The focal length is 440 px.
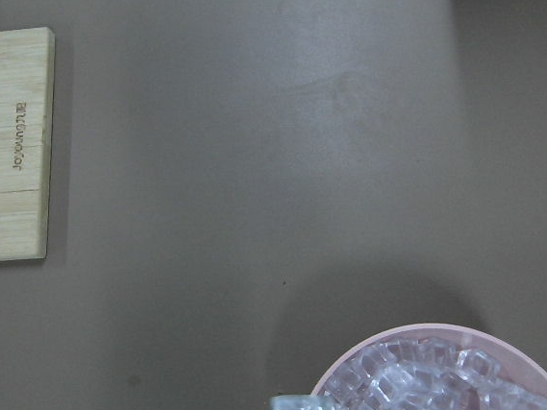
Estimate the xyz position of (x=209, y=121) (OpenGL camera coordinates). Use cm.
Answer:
(-6.5, 8.5, -44.8)

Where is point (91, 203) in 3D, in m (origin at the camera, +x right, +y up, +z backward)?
(-0.179, 0.002, -0.436)

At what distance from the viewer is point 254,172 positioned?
436 mm

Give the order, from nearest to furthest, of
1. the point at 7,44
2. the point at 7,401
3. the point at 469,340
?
the point at 469,340, the point at 7,401, the point at 7,44

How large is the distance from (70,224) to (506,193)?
1.373 ft

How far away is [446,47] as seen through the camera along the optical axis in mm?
454

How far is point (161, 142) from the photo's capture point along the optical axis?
446mm

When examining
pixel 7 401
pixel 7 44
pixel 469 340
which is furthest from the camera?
pixel 7 44

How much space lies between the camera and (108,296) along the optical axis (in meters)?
0.417

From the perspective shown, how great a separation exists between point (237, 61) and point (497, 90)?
0.856 ft

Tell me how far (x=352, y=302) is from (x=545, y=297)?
17.2 centimetres

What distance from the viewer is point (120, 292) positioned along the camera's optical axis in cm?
41.7

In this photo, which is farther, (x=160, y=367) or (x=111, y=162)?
(x=111, y=162)

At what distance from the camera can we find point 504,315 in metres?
0.399

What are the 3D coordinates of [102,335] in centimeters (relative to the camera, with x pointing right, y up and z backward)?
(-15.9, -12.1, -41.0)

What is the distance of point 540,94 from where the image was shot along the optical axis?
44.0cm

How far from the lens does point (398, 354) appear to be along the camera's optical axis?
338mm

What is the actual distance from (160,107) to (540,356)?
0.425m

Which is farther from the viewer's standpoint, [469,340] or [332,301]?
[332,301]

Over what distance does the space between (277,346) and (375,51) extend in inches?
12.09

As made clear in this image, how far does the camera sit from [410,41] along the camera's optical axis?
0.457 meters

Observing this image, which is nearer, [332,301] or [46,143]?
[332,301]

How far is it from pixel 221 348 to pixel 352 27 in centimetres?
34.5
